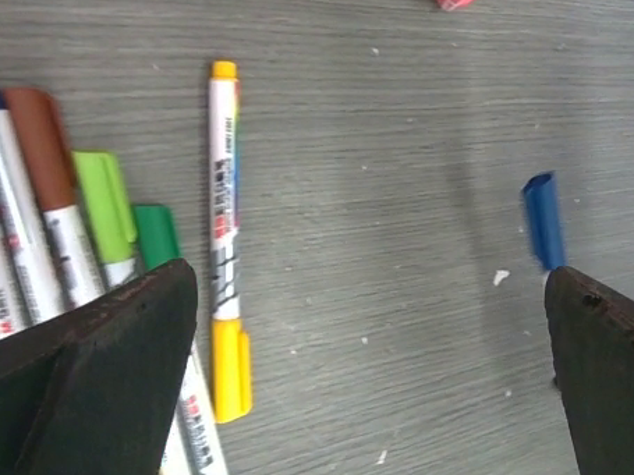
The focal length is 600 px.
How far forward along the gripper's axis does the blue cap at (x=541, y=202) sit relative to the gripper's fingertips? [millimeters] No need to be exact. -> 76
how much left or right till im lined up with the pen at (x=229, y=337)
[millimeters] No need to be exact. -> 55 to the left
Should you shift left or right to be lined up with the blue cap at (x=541, y=202)? -> right
Tell me the distance between the camera and the pen at (x=229, y=337). [millimeters] No need to be exact. -> 232
